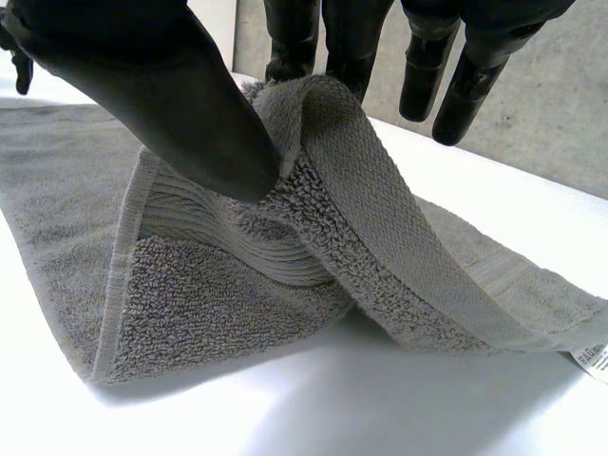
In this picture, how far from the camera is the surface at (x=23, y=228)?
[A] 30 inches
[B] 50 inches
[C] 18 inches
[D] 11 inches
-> [D]
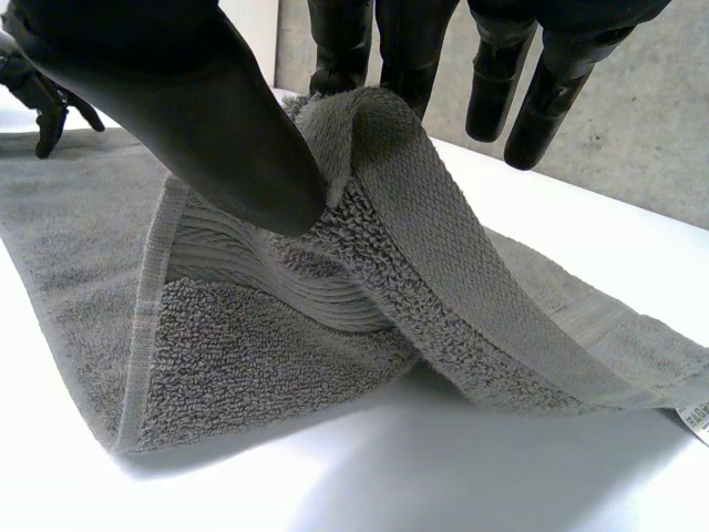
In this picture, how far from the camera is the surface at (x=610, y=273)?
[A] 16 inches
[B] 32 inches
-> [A]
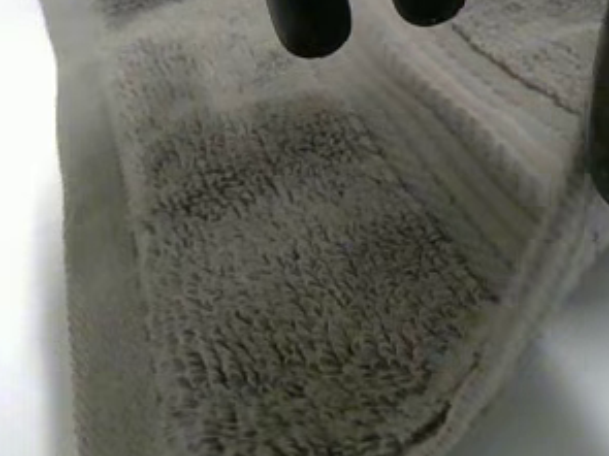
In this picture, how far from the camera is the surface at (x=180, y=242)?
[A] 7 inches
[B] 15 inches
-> [A]
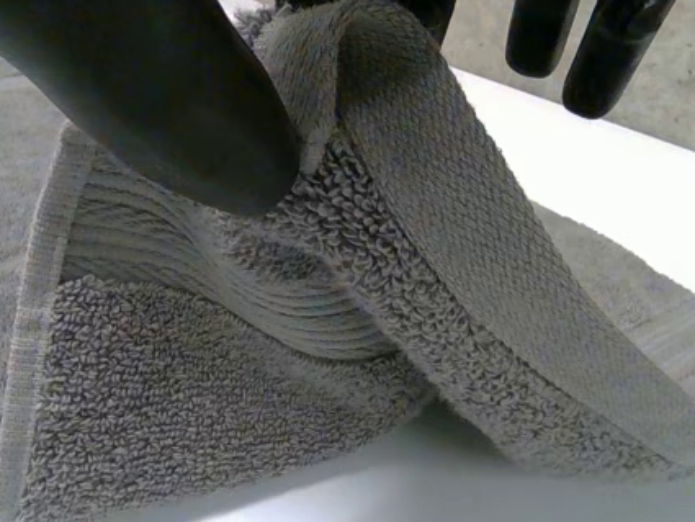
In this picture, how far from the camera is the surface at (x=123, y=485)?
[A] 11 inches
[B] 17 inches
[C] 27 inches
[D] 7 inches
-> [D]
